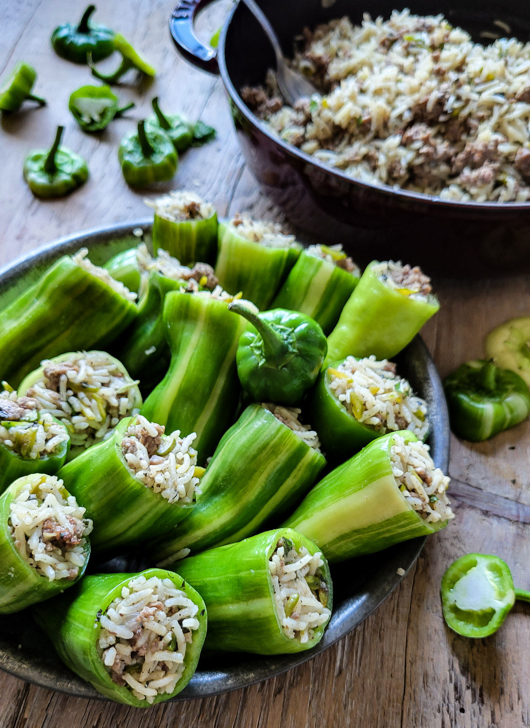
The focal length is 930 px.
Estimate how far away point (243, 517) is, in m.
0.483
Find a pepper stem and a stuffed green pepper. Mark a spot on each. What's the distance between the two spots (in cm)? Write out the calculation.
Pepper stem: pixel (268, 337), depth ≈ 48.7 cm
Stuffed green pepper: pixel (129, 634), depth ≈ 39.8 cm
Difference across the image ≈ 14.3 cm
Depth difference = 48.7 - 39.8 = 8.9 cm
Total distance = √(difference across the image² + depth difference²) = √(14.3² + 8.9²) = 16.8 cm
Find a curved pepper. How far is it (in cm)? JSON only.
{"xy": [247, 482], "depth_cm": 48.3}
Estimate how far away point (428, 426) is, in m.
0.519
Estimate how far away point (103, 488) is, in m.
0.441
